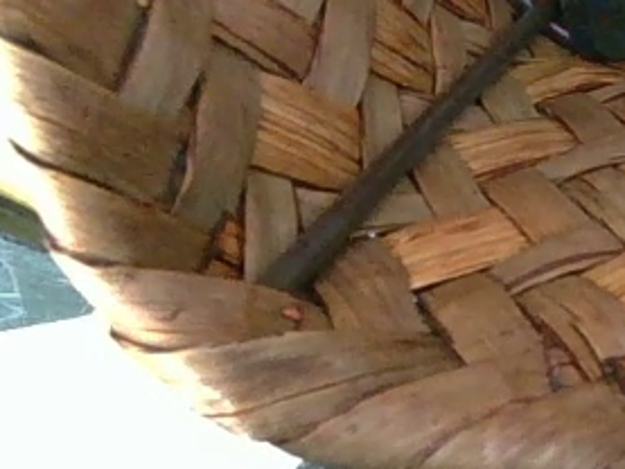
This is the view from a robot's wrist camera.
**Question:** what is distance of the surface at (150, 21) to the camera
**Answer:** The camera is 6.8 cm from the surface at (150, 21).

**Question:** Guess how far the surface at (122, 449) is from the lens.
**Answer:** Depth: 22.7 cm.

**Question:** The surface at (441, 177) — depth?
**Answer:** 8.8 cm from the camera.

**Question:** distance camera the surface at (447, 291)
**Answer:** Its depth is about 7.3 cm.

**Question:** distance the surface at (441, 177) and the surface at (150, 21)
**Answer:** About 3.1 cm apart.

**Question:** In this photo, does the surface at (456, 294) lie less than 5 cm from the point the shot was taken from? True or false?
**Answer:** false

